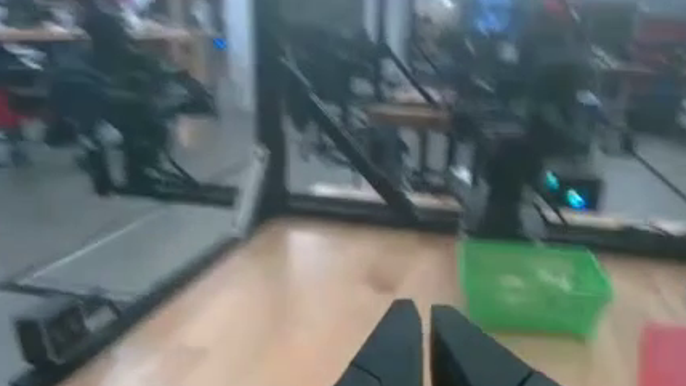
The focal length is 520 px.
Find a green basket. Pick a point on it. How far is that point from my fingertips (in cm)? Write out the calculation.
Where the fingertips would meet: at (442, 333), depth ≈ 10.9 cm
Green basket: at (532, 273), depth ≈ 60.6 cm
Ahead = object depth - fingertip depth = 60.6 - 10.9 = 49.7 cm
Right of the fingertips ≈ 15.4 cm
Down from the fingertips ≈ 1.4 cm
Straight-line distance = √(ahead² + right² + down²) = √(49.7² + 15.4² + 1.4²) = 52.1 cm
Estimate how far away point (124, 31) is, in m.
0.806
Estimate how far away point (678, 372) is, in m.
0.430
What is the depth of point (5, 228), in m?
2.483
